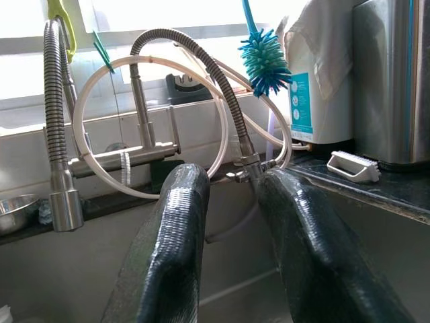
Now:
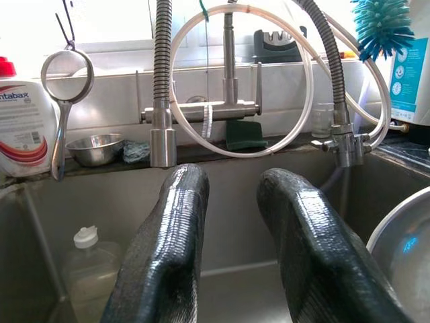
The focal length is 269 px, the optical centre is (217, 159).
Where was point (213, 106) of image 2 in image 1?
[130, 153]
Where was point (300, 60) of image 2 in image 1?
[211, 97]
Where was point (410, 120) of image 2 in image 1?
[311, 140]
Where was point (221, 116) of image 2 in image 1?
[140, 161]
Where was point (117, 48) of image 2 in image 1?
[23, 104]
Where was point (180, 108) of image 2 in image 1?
[96, 159]
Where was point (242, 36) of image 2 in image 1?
[156, 80]
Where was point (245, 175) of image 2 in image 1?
hidden
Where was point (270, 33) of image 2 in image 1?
[180, 76]
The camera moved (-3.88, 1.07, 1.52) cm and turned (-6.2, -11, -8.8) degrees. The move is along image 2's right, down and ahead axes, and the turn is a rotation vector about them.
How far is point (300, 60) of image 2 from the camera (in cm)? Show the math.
In image 1: (211, 97)
Lens distortion: small
Corrected for the turn = (211, 97) rotated by (6.2, 11, 8.8) degrees = (276, 68)
Disparity in x = 276 − 300 = -24 px
Pixels from centre = 276 − 217 = 59 px
Depth = (focal length × move right − pixels from centre × move ahead) ÷ disparity = (269 × (-3.88) − 59 × 1.52) ÷ (-24) = (-1043.72 − 89.68) ÷ (-24) = -1133.4 ÷ (-24) = 47.2 cm
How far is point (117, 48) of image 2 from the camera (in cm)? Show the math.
In image 1: (23, 104)
Lens distortion: small
Corrected for the turn = (23, 104) rotated by (6.2, 11, 8.8) degrees = (99, 57)
Disparity in x = 99 − 117 = -18 px
Pixels from centre = 99 − 217 = -118 px
Depth = (focal length × move right − pixels from centre × move ahead) ÷ disparity = (269 × (-3.88) − (-118) × 1.52) ÷ (-18) = (-1043.72 − (-179.36)) ÷ (-18) = -864.36 ÷ (-18) = 48.0 cm
